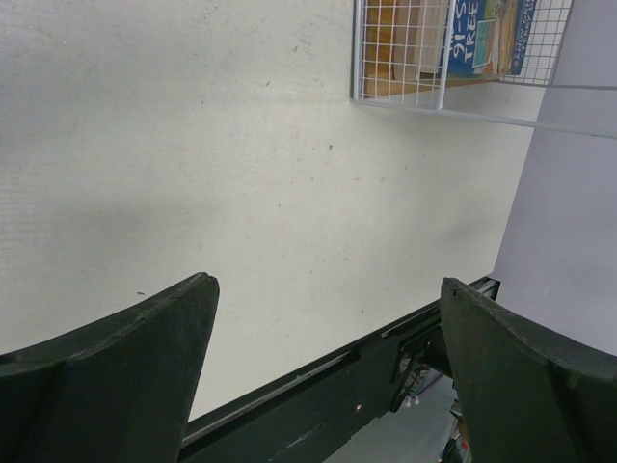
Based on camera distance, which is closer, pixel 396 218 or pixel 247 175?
pixel 247 175

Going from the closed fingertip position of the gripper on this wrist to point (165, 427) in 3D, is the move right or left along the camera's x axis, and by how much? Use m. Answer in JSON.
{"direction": "left", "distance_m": 0.044}

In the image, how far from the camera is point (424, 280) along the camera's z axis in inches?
23.12

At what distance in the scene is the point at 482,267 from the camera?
2.517 ft

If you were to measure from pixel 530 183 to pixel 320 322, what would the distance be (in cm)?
59.6

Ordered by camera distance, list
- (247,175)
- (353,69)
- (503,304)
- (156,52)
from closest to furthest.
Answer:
(156,52) < (247,175) < (353,69) < (503,304)

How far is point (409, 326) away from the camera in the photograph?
595mm

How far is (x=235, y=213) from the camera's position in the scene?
0.999ft

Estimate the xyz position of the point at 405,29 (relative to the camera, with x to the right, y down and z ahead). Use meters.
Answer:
(0.076, -0.157, 0.319)

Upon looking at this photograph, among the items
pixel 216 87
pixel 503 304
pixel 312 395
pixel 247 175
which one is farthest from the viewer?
pixel 503 304

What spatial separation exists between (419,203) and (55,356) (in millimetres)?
467

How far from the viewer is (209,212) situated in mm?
288

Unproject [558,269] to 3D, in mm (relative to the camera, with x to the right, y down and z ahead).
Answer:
(491, 75, 777)

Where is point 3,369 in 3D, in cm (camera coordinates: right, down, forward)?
(-4.8, 2.2, 6.8)

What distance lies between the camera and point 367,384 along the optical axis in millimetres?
547

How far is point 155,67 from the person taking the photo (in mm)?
233

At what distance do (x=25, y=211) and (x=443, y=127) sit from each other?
1.391ft

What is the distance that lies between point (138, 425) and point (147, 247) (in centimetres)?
18.1

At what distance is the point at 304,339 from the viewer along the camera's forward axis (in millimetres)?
414

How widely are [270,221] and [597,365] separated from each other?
27.7cm

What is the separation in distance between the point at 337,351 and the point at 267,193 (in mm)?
235

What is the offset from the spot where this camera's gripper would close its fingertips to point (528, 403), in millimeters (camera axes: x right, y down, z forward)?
(34, 13, -75)

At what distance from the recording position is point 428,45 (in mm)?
321

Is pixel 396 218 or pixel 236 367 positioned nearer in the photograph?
pixel 236 367

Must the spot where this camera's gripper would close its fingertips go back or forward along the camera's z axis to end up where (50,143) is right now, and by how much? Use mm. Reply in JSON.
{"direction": "forward", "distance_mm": 61}

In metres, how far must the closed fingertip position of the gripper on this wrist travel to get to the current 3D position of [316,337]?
0.294

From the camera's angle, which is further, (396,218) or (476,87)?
(476,87)
